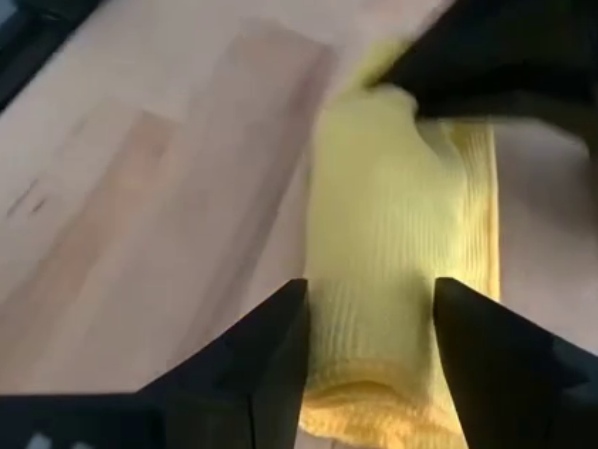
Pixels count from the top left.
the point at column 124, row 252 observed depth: 138 millimeters
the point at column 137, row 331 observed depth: 128 millimeters
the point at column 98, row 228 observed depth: 140 millimeters
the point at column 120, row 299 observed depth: 131 millimeters
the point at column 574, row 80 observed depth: 140 millimeters
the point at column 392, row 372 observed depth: 99 millimeters
